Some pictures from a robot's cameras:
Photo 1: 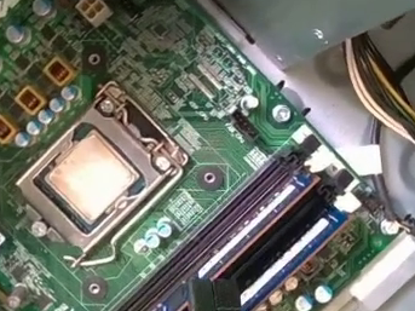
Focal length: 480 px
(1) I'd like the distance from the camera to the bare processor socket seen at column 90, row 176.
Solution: 212 mm
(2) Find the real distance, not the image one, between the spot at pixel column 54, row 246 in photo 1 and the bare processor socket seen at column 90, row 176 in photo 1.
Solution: 39 mm
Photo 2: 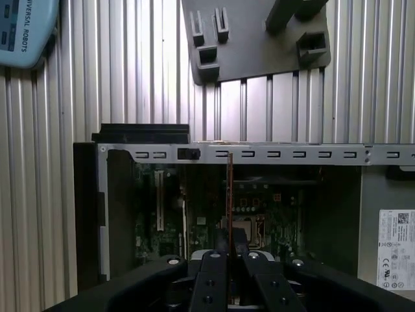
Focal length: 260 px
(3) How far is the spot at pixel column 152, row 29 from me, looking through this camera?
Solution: 377 mm
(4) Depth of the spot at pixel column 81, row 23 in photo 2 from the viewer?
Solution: 376 mm
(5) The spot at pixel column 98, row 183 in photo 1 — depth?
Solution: 213 mm
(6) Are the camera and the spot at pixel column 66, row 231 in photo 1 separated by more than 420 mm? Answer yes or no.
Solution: no
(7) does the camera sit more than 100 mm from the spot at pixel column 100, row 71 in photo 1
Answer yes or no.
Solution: yes
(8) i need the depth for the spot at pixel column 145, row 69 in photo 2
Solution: 381 mm
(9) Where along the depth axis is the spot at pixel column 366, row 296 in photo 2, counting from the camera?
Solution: 84 mm
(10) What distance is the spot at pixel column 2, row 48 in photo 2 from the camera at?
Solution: 347 mm
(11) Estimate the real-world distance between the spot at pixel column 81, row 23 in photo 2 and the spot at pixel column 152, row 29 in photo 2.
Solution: 105 mm
